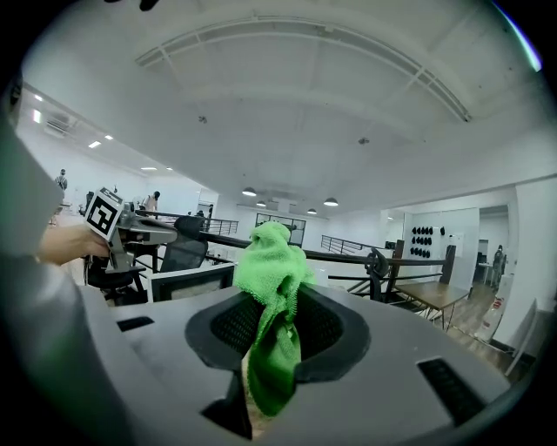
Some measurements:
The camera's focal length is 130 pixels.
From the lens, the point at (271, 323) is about 0.09 m away.
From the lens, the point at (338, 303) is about 0.07 m away.
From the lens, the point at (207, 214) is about 5.98 m away.
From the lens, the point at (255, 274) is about 0.09 m away.
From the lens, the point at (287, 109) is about 2.06 m away.
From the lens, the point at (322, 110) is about 2.02 m away.
